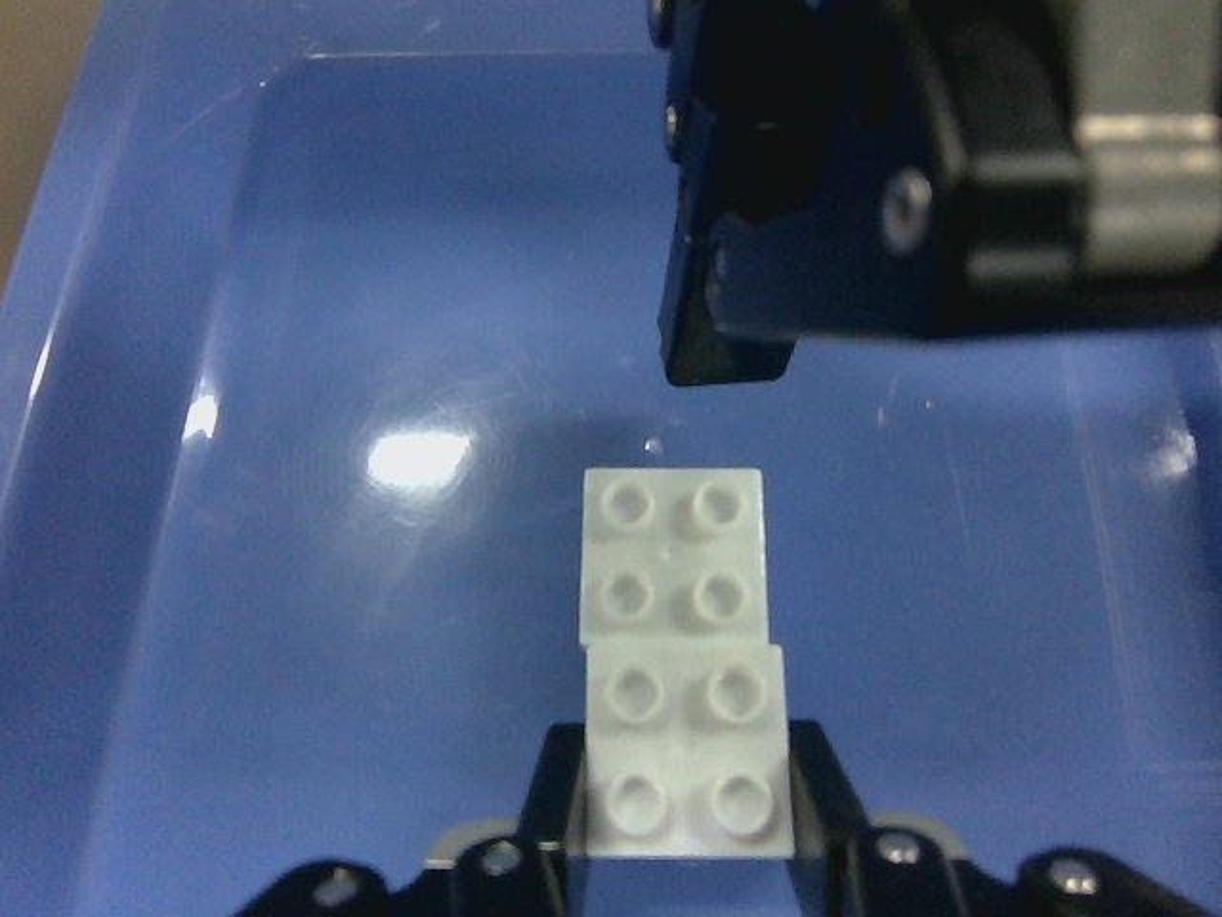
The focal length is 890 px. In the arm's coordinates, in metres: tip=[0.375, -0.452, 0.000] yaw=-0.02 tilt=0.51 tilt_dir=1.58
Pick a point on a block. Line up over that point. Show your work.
Block: at (673, 539)
Spot straight below the gripper: (680, 778)
Error right in the image ≈ 0.000 m
Error up in the image ≈ 0.037 m
Image right, in the arm's axes = (cos(yaw), sin(yaw)) = (cos(-0.02), sin(-0.02)) = (1.000, -0.020)
Image up, in the arm's axes = (-sin(yaw), cos(yaw)) = (0.020, 1.000)
Move = error right · image right + error up · image up = 0.000 · (1.000, -0.020) + 0.037 · (0.020, 1.000) = (0.001, 0.037) m
New position = tip + move = (0.375, -0.452) + (0.001, 0.037) = (0.376, -0.415) m
Distance to move = √(0.001² + 0.037²) = 0.037 m
Lined up before the move (within 0.02 m)? 0.037 ≥ 0.02, so no
